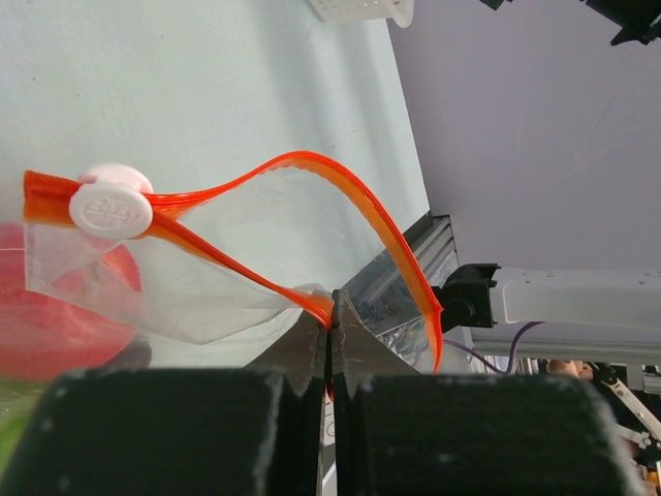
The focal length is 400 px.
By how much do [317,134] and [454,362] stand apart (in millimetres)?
518

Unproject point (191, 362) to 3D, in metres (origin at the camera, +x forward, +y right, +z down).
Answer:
(0.309, -0.107, 0.088)

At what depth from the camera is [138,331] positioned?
10.59 inches

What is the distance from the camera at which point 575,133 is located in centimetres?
65.8

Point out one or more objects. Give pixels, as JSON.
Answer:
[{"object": "white slider", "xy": [109, 210]}, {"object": "zip-top bag", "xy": [208, 290]}]

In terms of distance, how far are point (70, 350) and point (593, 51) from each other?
0.76 metres

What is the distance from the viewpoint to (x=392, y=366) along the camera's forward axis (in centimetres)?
8.1

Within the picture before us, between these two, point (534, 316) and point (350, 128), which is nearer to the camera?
point (534, 316)

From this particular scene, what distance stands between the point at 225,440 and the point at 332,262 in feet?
1.47

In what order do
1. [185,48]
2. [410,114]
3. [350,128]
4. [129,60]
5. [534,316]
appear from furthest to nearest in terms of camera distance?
[410,114], [350,128], [534,316], [185,48], [129,60]

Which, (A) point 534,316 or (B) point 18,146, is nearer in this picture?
(B) point 18,146

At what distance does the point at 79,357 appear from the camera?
0.23 metres

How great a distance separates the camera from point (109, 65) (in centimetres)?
28.3

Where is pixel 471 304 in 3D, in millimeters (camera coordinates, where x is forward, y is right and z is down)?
(489, 174, 68)

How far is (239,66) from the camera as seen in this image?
38.6 cm

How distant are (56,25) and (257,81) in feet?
0.60

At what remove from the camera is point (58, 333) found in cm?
22.6

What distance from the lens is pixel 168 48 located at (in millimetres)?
323
